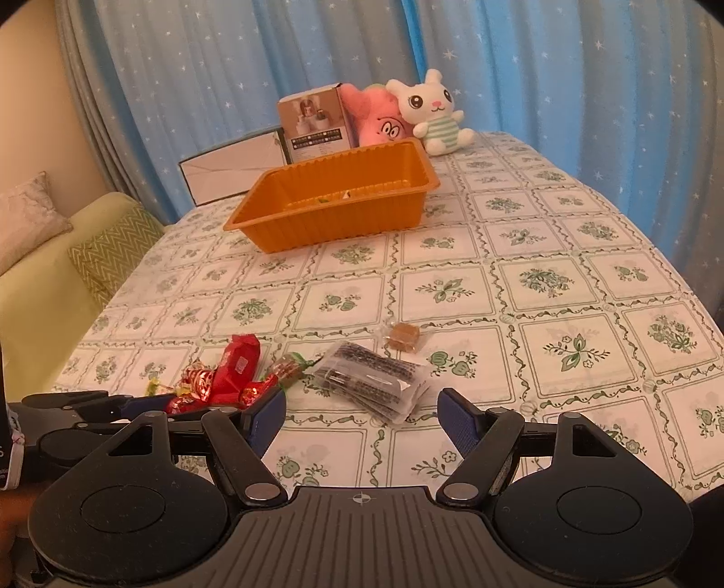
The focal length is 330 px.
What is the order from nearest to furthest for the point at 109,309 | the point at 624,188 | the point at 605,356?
the point at 605,356 → the point at 109,309 → the point at 624,188

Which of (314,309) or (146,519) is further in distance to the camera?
(314,309)

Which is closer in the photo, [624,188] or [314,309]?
[314,309]

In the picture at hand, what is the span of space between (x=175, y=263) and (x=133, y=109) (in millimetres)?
1128

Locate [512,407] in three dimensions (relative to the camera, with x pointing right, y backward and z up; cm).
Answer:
(10.0, -20.1, -6.2)

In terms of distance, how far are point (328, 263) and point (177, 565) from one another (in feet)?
1.202

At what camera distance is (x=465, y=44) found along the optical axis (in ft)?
1.929

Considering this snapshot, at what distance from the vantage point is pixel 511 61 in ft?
2.020

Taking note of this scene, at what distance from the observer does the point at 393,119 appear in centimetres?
60.7

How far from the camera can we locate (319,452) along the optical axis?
0.211 meters

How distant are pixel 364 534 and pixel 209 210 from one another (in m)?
0.769

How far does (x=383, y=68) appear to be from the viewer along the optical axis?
67.8 centimetres

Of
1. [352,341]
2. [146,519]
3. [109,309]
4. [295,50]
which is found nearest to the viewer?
[146,519]

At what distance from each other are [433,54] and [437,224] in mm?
565

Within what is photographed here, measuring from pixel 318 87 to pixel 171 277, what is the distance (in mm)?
713

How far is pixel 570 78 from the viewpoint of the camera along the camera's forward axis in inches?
22.74

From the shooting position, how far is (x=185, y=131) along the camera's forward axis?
3.460 feet

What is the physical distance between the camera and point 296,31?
693 mm

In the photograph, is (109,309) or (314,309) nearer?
(314,309)

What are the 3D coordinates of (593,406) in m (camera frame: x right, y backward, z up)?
(0.155, -0.181, -0.063)

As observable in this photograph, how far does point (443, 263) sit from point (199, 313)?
28.5cm

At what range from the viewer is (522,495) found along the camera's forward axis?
5.2cm

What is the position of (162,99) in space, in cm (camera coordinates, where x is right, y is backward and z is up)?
(-79.0, -97.4, 85.1)
